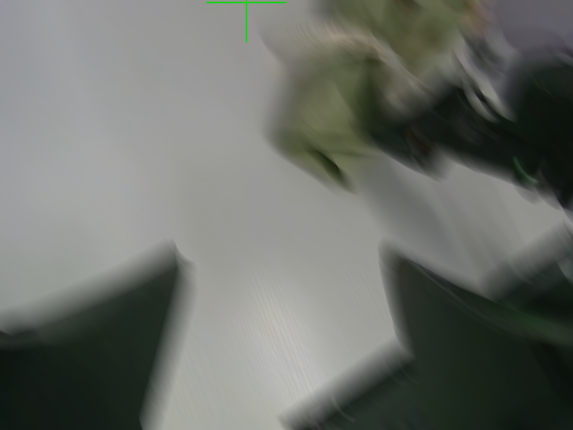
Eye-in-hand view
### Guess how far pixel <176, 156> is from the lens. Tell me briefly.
The range from the camera to pixel <176, 156> is 38.9 cm.

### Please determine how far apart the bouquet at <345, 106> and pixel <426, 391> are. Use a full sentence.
A string stretched from the bouquet at <345, 106> to pixel <426, 391> would measure 40.7 cm.

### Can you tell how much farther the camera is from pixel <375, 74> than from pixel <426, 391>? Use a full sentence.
The camera's distance to pixel <375, 74> is greater than its distance to pixel <426, 391> by 39.7 cm.

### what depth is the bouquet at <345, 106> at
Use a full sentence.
Measured from the camera, the bouquet at <345, 106> is 46.1 cm away.

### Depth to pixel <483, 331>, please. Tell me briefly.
Along the camera's viewing axis, pixel <483, 331> is 7.6 cm out.

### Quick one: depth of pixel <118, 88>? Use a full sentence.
As far as I can tell, pixel <118, 88> is 38.9 cm from the camera.

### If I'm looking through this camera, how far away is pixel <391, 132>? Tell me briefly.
From the lens, pixel <391, 132> is about 43.5 cm away.

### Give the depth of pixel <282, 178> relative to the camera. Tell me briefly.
From the lens, pixel <282, 178> is about 43.5 cm away.

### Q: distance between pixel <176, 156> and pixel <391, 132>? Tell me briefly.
The distance of pixel <176, 156> from pixel <391, 132> is about 26.0 cm.

